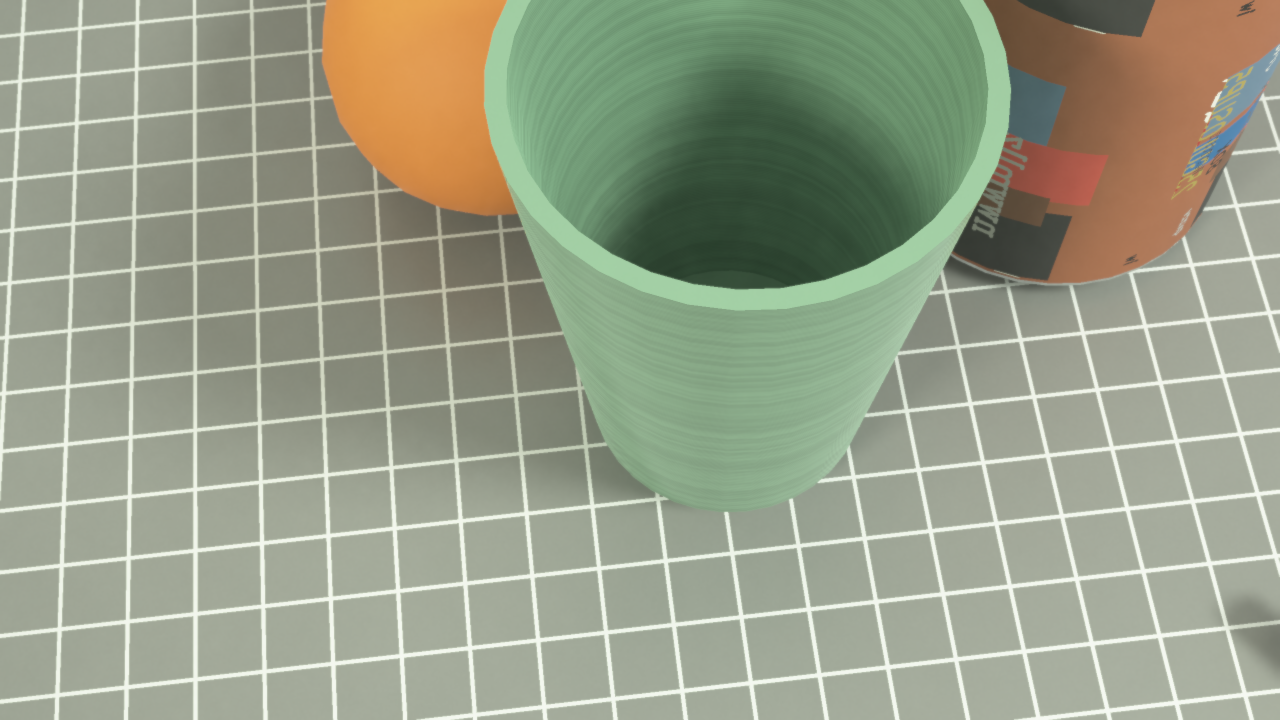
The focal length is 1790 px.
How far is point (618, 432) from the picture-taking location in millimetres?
296

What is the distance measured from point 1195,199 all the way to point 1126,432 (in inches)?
1.69

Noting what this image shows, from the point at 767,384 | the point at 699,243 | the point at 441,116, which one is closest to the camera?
the point at 767,384

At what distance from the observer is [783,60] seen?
0.926 ft

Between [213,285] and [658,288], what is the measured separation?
0.138m

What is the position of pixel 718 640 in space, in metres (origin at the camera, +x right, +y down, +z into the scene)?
(0.013, 0.048, 0.304)

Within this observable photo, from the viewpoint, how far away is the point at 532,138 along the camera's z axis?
0.258 m

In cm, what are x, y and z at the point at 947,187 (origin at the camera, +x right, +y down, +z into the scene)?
(4.4, -2.5, 25.6)

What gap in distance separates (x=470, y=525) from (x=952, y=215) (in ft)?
0.391

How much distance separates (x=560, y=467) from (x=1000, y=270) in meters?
0.088

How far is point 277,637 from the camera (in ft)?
1.001

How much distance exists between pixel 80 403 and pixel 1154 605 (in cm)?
19.4

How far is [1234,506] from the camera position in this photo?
31.3cm

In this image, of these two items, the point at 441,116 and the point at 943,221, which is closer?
the point at 943,221

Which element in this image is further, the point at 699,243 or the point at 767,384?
the point at 699,243

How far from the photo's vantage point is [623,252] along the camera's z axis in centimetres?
31.2

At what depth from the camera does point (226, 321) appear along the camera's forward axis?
1.092 ft

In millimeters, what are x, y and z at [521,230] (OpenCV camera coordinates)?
(-23, -25, 340)

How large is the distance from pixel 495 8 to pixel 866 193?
0.225 feet

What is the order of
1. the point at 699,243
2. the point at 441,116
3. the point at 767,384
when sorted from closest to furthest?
the point at 767,384 < the point at 441,116 < the point at 699,243

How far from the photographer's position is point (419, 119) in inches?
11.88

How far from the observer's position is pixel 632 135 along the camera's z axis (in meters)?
0.291
